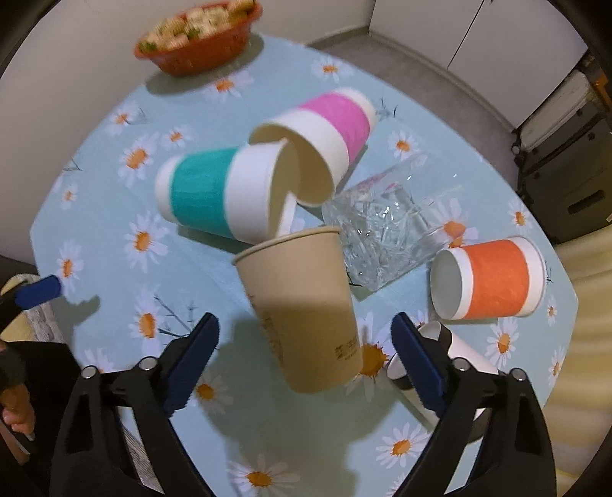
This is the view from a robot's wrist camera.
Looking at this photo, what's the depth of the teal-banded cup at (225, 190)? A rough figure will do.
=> 127mm
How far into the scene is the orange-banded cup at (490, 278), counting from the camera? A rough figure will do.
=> 132mm
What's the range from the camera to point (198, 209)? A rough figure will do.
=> 136mm
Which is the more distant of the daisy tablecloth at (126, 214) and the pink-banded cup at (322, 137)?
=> the daisy tablecloth
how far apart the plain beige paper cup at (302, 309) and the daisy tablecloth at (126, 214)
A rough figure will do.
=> 205mm
